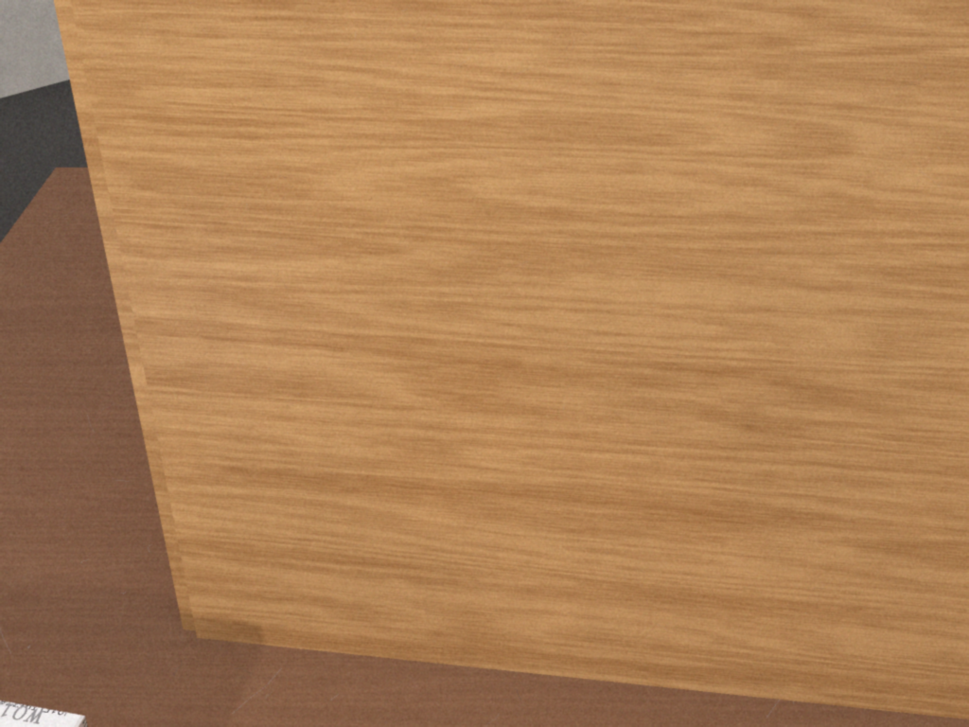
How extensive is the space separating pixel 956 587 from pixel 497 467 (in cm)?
15.9

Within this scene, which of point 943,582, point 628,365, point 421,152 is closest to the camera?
point 421,152

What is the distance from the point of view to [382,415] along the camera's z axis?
414mm

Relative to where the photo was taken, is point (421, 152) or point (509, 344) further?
point (509, 344)

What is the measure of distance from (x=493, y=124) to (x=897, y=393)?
0.148 meters

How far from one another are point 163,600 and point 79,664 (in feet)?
0.137

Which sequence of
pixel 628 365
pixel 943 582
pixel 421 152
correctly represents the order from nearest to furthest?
1. pixel 421 152
2. pixel 628 365
3. pixel 943 582

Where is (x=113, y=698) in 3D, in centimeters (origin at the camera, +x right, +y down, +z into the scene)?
(-13.8, 12.4, 46.4)

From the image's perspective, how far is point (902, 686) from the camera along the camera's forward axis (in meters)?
0.446

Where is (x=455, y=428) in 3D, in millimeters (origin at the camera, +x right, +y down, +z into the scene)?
(-10, 21, 413)

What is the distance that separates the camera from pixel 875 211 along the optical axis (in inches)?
13.71

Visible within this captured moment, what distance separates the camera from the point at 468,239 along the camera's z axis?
373 millimetres

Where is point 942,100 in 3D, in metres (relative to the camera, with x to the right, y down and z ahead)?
(0.120, -0.069, 0.328)

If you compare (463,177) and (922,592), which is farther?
(922,592)

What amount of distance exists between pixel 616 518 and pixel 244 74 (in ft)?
0.620

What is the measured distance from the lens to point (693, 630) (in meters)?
0.447

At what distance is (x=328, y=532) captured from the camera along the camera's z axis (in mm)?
447

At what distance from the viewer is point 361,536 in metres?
0.446

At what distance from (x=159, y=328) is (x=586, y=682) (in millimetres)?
204

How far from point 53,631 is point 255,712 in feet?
0.314

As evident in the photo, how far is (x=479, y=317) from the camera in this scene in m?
0.387

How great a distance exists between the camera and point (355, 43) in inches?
13.55

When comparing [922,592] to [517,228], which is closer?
[517,228]
